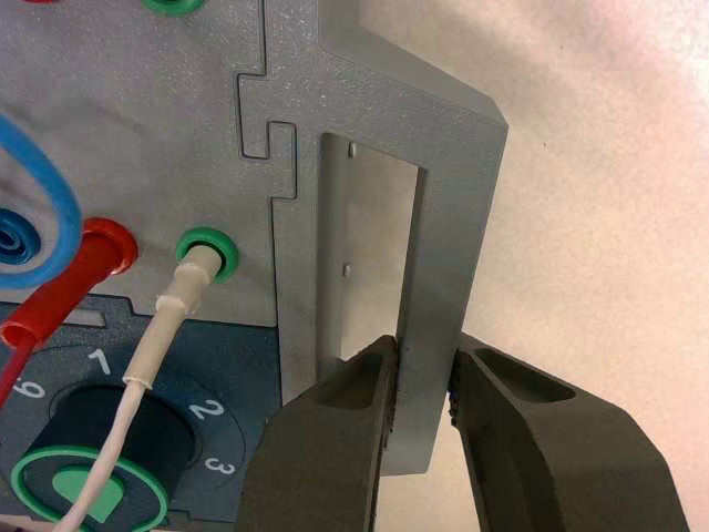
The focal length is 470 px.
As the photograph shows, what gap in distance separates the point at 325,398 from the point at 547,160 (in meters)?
0.14

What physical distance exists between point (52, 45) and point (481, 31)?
0.417 feet

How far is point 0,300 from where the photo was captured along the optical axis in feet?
0.43

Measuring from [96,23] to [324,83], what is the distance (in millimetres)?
43

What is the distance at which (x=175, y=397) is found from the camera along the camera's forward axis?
0.14 metres

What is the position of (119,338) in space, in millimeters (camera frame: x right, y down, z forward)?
(-63, 20, 133)

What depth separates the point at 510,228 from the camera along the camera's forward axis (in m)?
0.20

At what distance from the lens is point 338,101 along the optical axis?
9.1cm

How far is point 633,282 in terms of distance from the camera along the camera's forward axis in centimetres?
20.9

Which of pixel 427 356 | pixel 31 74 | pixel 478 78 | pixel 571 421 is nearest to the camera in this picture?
pixel 571 421

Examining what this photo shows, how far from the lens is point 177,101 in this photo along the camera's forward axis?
0.314 feet

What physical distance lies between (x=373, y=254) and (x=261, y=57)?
0.13 meters

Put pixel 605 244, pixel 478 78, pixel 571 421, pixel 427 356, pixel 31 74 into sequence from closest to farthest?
1. pixel 571 421
2. pixel 31 74
3. pixel 427 356
4. pixel 478 78
5. pixel 605 244

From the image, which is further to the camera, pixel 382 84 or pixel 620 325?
pixel 620 325

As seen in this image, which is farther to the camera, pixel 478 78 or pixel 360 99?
pixel 478 78

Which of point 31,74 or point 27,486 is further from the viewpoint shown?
point 27,486

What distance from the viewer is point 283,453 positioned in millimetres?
72

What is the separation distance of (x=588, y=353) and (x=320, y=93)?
0.686ft

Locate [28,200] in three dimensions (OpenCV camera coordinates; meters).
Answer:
(-0.074, -0.015, 0.114)

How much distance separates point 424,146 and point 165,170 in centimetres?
5.6

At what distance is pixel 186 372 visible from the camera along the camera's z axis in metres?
0.14

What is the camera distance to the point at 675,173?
0.18 meters

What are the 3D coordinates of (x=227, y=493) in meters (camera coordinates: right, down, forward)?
(-0.043, 0.079, 0.167)
